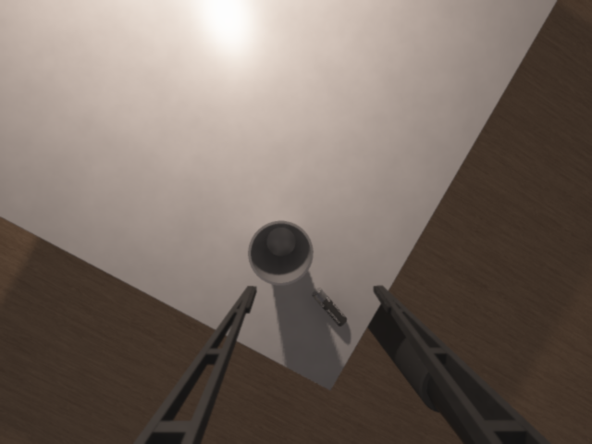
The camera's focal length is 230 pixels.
Query: If I'm looking through this camera, how far away is the cup at pixel (280, 252)? (in inches) A rough figure will do.
Result: 14
Query: If I'm looking through this camera, how far away is pixel (217, 79)? (in inches) A rough figure will do.
Result: 14
Query: If I'm looking through this camera, how far away is the battery at pixel (329, 307)? (in inches) A rough figure will do.
Result: 14
Query: If I'm looking through this camera, how far away is pixel (267, 34)? (in inches) A rough figure will do.
Result: 14
Query: If I'm looking through this camera, how far away is pixel (362, 218)? (in inches) A rough figure will do.
Result: 15
Query: If I'm looking through this camera, how far away is pixel (83, 144)? (in inches) A rough figure will do.
Result: 14
Query: how far away is the cup at pixel (280, 252) from the battery at pixel (329, 307)
(in inches) A rough figure will do.
Result: 4
